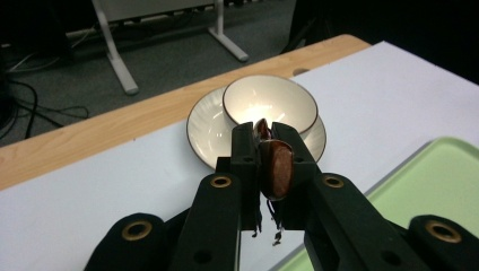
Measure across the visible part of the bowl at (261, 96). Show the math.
Actual size ≈ 11.2 cm
Opposite edges: (224, 95), (317, 108)
Apparent size = sqrt((317 - 224)^2 + (108 - 95)^2) = 94 px
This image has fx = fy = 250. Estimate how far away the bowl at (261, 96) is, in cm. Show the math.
Depth = focal length * actual size / apparent size = 250 * 11.2 / 94 = 29.8 cm
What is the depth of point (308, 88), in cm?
43.5
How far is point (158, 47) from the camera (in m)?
1.711
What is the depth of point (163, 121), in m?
0.387
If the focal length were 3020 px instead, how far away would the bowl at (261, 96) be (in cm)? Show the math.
Depth = focal length * actual size / apparent size = 3020 * 11.2 / 94 = 359.8 cm
